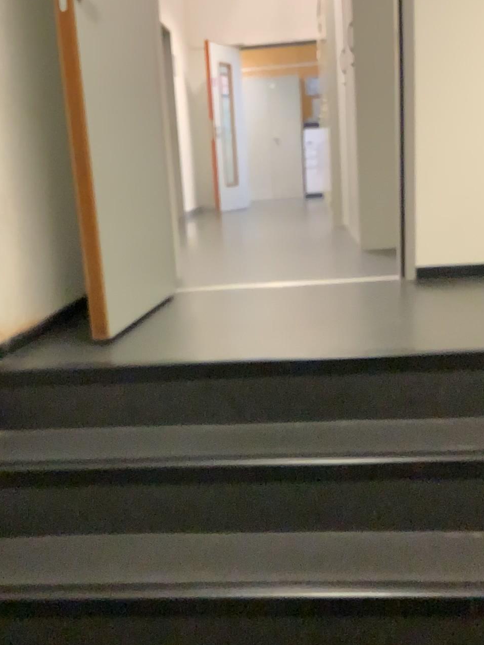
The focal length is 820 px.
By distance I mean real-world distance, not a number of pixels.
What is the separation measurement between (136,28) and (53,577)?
1.87 metres

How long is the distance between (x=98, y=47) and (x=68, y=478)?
132 cm

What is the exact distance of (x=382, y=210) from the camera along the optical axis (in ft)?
14.3

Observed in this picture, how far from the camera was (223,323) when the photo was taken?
100 inches

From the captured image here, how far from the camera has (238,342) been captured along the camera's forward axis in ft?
7.41

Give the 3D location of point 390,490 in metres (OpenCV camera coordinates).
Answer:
(0.32, 0.36, 1.76)

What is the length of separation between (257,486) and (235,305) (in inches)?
46.1

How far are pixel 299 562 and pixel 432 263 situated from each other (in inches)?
69.4

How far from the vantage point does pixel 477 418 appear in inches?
75.5

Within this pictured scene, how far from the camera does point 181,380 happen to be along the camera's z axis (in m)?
2.03

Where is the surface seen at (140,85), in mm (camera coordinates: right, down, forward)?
(-338, -786, 2752)

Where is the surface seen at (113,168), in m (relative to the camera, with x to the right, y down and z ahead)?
(-0.39, -0.47, 2.51)

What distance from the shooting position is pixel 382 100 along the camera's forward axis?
14.0 feet

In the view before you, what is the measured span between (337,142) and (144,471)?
10.5 ft

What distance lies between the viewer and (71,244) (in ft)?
9.49

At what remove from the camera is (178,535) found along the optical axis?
1.79 meters

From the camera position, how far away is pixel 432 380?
1994mm

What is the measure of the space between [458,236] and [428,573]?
1.80m
